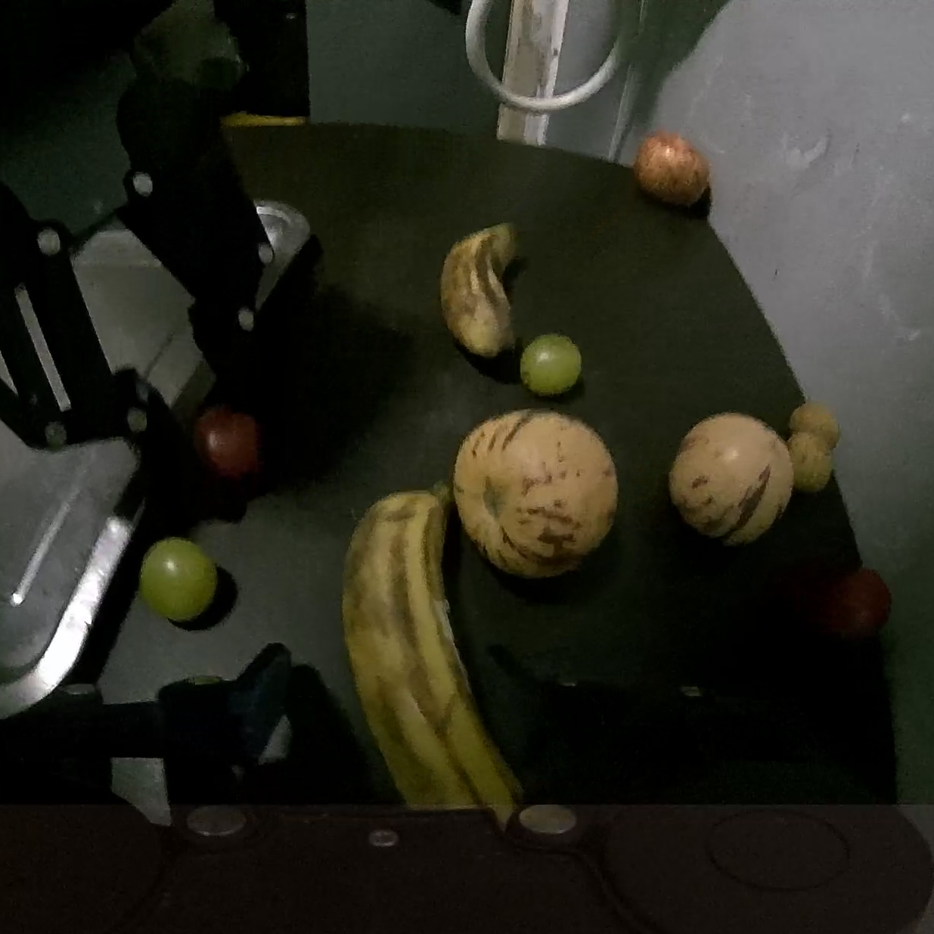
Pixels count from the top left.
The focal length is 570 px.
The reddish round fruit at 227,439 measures 0.023 metres across.
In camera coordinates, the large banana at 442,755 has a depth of 0.130 metres.
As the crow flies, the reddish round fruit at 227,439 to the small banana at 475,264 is 0.142 metres.
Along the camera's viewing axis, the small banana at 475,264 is 0.241 metres out.
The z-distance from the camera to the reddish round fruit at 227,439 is 0.189 metres.
